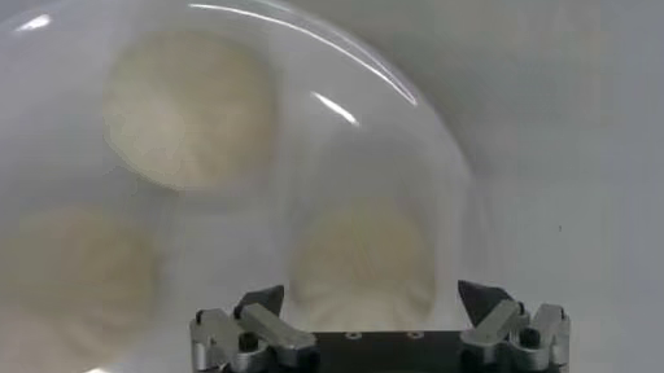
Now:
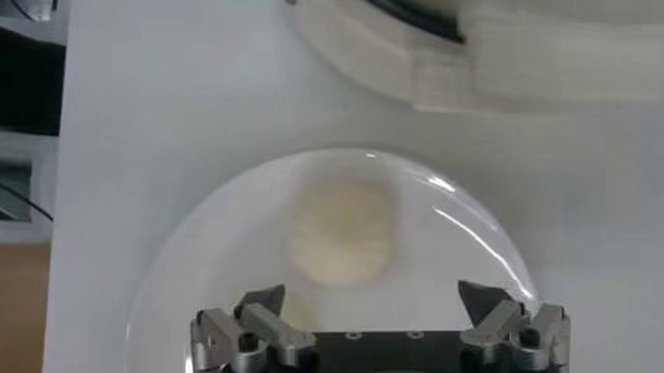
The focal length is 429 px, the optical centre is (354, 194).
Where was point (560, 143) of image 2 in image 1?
[502, 11]
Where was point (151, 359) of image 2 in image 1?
out of view
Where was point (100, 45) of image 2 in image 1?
out of view
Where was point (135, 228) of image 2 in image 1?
out of view
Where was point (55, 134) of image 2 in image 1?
out of view
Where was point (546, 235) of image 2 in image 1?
[487, 129]
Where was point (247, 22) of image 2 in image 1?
out of view
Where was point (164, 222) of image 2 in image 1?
out of view
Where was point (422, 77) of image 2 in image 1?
out of view
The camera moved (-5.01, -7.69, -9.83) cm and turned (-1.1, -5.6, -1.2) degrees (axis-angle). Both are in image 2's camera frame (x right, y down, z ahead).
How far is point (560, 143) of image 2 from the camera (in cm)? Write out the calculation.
In image 1: (502, 11)
Lens distortion: small
Without the rotation = (502, 11) rotated by (1.1, 5.6, 1.2) degrees = (556, -3)
Shift in y = -3 − 143 = -146 px
Pixels from centre = -3 − 194 = -197 px
Depth = (focal length × move down − pixels from centre × move ahead) / shift = (429 × (-7.69) − (-197) × (-9.83)) / (-146) = (-3299.01 − 1936.51) / (-146) = -5235.52 / (-146) = 35.9 cm
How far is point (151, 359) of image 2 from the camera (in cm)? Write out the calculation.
In image 1: out of view, so can't triangulate
Depth by eye ≈ 30.2 cm
